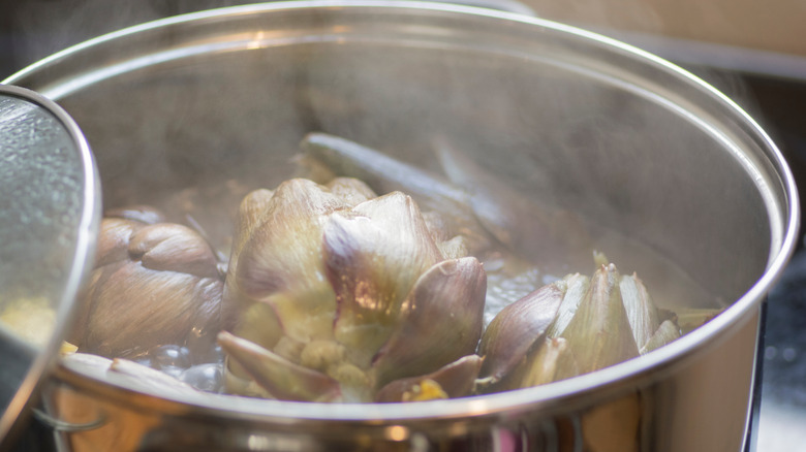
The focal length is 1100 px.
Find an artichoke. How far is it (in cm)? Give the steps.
Location: (348, 298)
Endpoints: (228, 269), (481, 329)
Size in pixels = sqrt((481 - 228)**2 + (329 - 269)**2) = 260 px
Actual size ~ 8.3 cm
Depth = focal length * actual size / size in pixels = 1100 * 8.3 / 260 = 35.1 cm
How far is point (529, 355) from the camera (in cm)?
35.7
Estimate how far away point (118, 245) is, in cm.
42.0
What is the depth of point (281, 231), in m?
0.368
